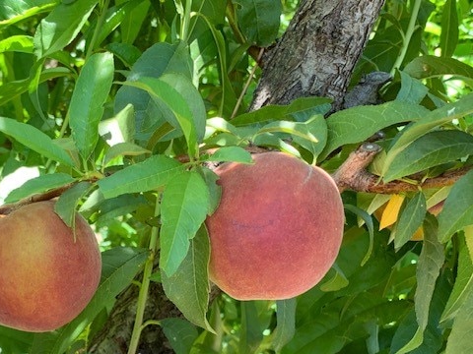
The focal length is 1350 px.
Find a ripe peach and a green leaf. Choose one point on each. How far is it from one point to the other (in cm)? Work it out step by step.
Ripe peach: at (273, 227), depth ≈ 66.6 cm
Green leaf: at (27, 137), depth ≈ 68.9 cm
Offset in the image plane ≈ 13.2 cm
Depth offset = 68.9 - 66.6 = 2.3 cm
Total distance = √(offset in the image plane² + depth offset²) = √(13.2² + 2.3²) = 13.4 cm
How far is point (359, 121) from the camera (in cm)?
70.5
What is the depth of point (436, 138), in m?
0.696
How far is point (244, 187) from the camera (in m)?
0.672
